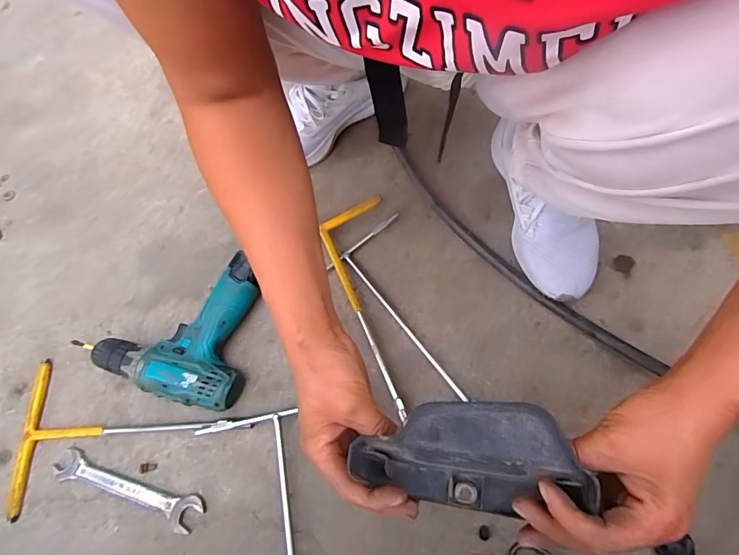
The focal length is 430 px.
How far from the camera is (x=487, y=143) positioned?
602mm

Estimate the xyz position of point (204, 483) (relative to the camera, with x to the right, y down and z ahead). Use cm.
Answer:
(-18.5, 23.4, 52.0)

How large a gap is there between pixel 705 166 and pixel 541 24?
0.100m

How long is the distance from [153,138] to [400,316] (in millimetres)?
487

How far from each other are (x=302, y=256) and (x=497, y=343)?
0.969ft

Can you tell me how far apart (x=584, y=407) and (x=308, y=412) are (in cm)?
34.2

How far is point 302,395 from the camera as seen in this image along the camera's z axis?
34.1cm

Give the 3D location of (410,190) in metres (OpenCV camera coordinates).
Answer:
(0.061, -0.124, 0.595)

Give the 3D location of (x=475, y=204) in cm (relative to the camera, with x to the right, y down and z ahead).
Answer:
(15.2, -10.4, 58.4)

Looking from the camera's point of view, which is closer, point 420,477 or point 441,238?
point 420,477

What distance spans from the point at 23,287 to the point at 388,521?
582mm

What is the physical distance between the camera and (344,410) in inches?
12.83

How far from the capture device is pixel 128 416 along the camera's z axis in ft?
1.821

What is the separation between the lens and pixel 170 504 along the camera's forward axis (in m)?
0.513

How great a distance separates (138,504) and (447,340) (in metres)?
0.399

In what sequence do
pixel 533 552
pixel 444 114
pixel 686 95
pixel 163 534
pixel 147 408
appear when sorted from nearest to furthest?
pixel 686 95, pixel 533 552, pixel 163 534, pixel 147 408, pixel 444 114

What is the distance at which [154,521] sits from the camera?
0.511 meters

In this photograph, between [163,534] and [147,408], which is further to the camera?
[147,408]

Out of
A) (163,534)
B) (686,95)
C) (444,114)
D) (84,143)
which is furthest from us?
(84,143)

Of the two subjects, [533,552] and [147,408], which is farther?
[147,408]

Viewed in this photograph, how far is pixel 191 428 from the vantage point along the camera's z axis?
0.527 metres

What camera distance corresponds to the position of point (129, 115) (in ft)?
2.362

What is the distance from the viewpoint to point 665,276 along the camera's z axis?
0.514 meters
